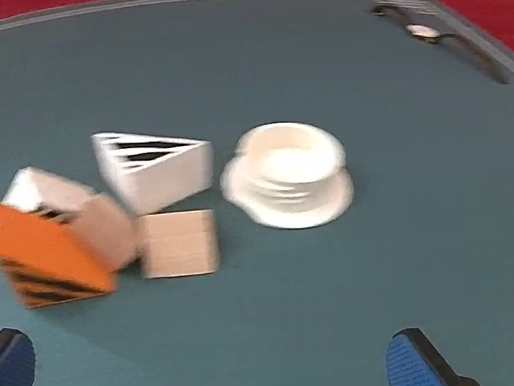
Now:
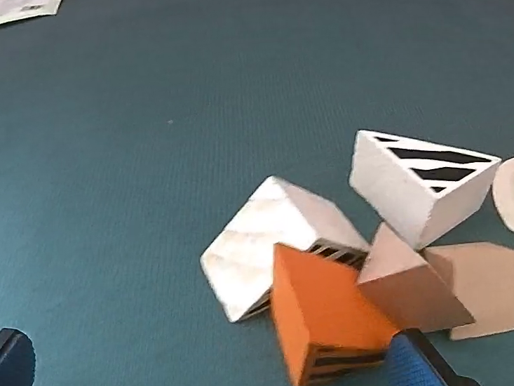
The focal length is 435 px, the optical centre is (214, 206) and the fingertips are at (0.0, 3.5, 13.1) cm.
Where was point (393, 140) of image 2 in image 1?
[117, 137]
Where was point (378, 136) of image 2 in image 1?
[106, 136]
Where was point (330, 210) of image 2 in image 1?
[76, 190]
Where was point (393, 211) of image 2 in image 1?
[117, 189]
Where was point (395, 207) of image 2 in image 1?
[119, 186]
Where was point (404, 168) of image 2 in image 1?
[110, 155]
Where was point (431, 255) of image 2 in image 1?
[141, 218]
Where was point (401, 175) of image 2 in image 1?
[107, 160]
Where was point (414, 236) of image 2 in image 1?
[136, 206]
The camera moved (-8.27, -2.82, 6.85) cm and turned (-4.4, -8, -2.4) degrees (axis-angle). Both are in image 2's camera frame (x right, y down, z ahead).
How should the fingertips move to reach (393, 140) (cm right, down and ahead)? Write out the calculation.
In image 1: (117, 137)
Lens distortion: too large to triangulate
Depth ≈ 14.8 cm
Right of the camera ≈ 6.6 cm
Down from the camera ≈ -2.4 cm
From the fingertips = (right, down, depth) - fingertips = (6.6, -2.4, 14.8) - (0.0, 3.5, 13.1) = (6.6, -5.9, 1.7) cm
Is that point where the fingertips would close? no
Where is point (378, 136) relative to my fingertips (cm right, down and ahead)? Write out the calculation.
In image 1: (106, 136)
Lens distortion: noticeable, but triangulation still works here
Without the rotation = (106, 136) rotated by (4.4, 8, 2.4) degrees = (171, 100)
Disparity in x = 171 - 378 = -207 px
Pixels from centre = 171 - 214 = -43 px
Depth = (focal length · move right - pixels from centre · move ahead) / disparity = (435 · (-8.27) - (-43) · 6.85) / (-207) = (-3597.45 - (-294.55)) / (-207) = -3302.9 / (-207) = 16.0 cm
Right of the camera ≈ 6.4 cm
Down from the camera ≈ -2.7 cm
From the fingertips = (right, down, depth) - fingertips = (6.4, -2.7, 16.0) - (0.0, 3.5, 13.1) = (6.4, -6.2, 2.9) cm
Is that point where the fingertips would close? no
